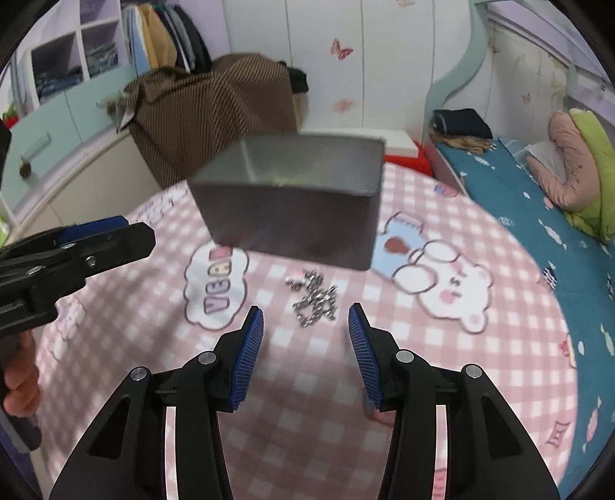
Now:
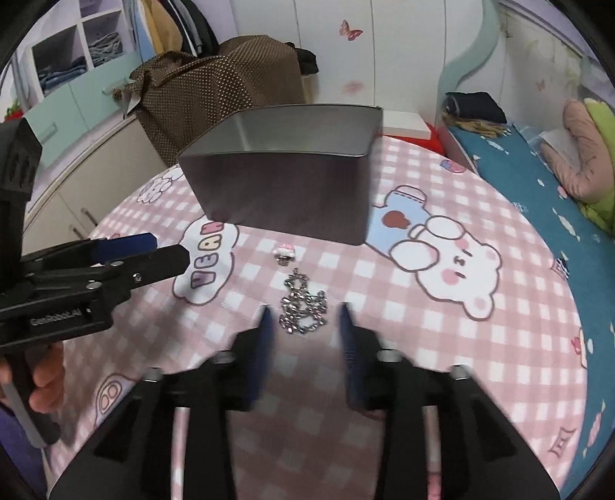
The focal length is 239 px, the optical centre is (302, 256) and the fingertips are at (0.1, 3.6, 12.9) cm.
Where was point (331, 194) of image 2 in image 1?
[340, 226]
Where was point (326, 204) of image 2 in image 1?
[334, 234]
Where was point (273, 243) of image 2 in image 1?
[284, 269]
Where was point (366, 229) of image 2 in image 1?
[371, 256]
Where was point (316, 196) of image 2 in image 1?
[325, 227]
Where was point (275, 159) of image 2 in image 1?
[284, 191]
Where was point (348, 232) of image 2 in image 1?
[355, 260]
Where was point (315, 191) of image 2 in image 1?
[323, 222]
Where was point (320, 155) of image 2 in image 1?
[329, 190]
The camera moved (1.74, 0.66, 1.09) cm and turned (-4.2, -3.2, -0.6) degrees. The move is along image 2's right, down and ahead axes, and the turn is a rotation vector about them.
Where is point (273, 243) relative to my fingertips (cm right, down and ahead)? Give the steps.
In image 1: (284, 269)
Lens distortion: small
With the camera's turn undone = (284, 269) rotated by (4.2, 3.2, 0.6) degrees = (297, 251)
Parallax in x = 297 - 273 = 24 px
Pixels from centre = 297 - 302 = -5 px
Depth = (focal length * move right - pixels from centre * move ahead) / parallax = (239 * 1.74 - (-5) * 1.09) / 24 = (415.86 - (-5.45)) / 24 = 421.31 / 24 = 17.6 cm
Right of the camera = (x - centre x) * depth / focal length = (273 - 302) * 17.6 / 239 = -2.1 cm
Down from the camera = (y - centre y) * depth / focal length = (243 - 256) * 17.6 / 239 = -1.0 cm
From the fingertips = (right, down, depth) - fingertips = (-2.1, -1.0, 17.6) - (0.1, 3.6, 12.9) = (-2.2, -4.6, 4.7) cm
Between the fingers? no
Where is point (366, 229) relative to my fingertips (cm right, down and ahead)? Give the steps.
In image 1: (371, 256)
Lens distortion: small
With the camera's turn undone = (371, 256) rotated by (4.2, 3.2, 0.6) degrees = (386, 239)
Parallax in x = 386 - 366 = 20 px
Pixels from centre = 386 - 302 = 84 px
Depth = (focal length * move right - pixels from centre * move ahead) / parallax = (239 * 1.74 - 84 * 1.09) / 20 = (415.86 - 91.56) / 20 = 324.3 / 20 = 16.2 cm
Right of the camera = (x - centre x) * depth / focal length = (366 - 302) * 16.2 / 239 = 4.3 cm
Down from the camera = (y - centre y) * depth / focal length = (229 - 256) * 16.2 / 239 = -1.8 cm
From the fingertips = (right, down, depth) - fingertips = (4.3, -1.8, 16.2) - (0.1, 3.6, 12.9) = (4.2, -5.4, 3.3) cm
Between the fingers? no
